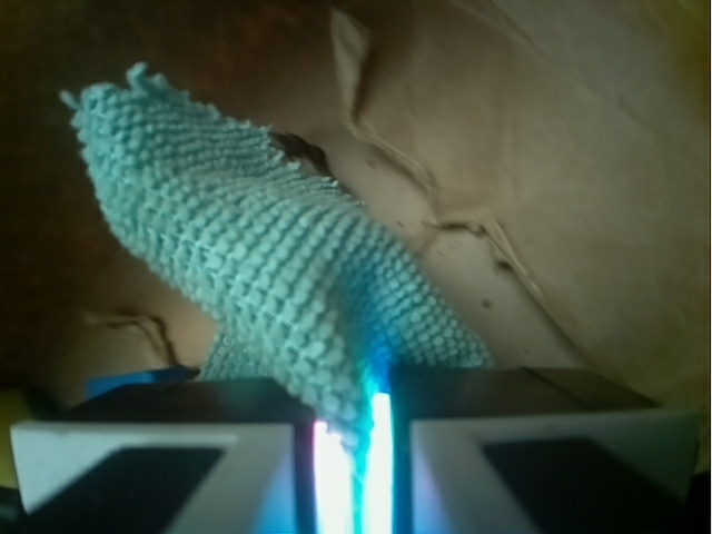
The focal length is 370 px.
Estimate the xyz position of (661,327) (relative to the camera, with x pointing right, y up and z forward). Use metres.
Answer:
(0.087, -0.015, 0.091)

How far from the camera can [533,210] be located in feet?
0.355

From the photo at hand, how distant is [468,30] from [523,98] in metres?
0.029

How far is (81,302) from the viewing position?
14.1 centimetres

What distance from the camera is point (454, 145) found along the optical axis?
0.378 feet

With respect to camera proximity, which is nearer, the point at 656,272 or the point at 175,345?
the point at 656,272

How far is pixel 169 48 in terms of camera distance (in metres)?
0.110

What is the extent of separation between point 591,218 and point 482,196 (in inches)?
1.24

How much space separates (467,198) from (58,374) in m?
0.170

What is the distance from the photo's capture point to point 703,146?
0.293 ft

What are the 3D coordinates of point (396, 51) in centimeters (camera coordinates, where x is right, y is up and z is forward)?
(2.0, 7.4, 12.0)

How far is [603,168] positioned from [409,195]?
0.058m

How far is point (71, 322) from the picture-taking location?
142 mm

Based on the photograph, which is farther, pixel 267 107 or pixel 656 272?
pixel 267 107

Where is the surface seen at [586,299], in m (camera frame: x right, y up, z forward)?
(0.070, -0.008, 0.100)

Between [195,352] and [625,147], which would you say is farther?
[195,352]

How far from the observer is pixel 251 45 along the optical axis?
12.5 centimetres

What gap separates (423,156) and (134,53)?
94 millimetres

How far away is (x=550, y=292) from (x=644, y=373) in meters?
0.032

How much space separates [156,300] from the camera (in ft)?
0.460

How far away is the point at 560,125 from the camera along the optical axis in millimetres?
107
